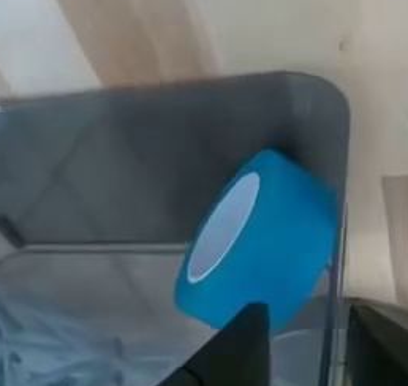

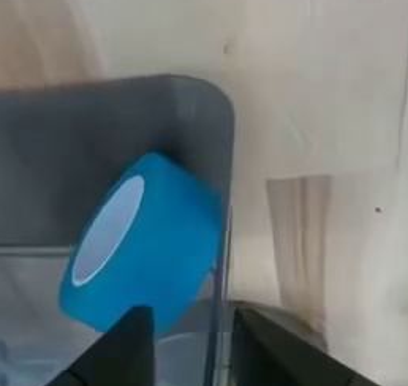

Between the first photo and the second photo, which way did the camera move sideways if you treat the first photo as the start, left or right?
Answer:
right
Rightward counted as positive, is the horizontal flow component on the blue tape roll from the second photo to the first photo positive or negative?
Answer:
positive
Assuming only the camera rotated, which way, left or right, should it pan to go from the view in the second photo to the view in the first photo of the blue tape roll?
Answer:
left
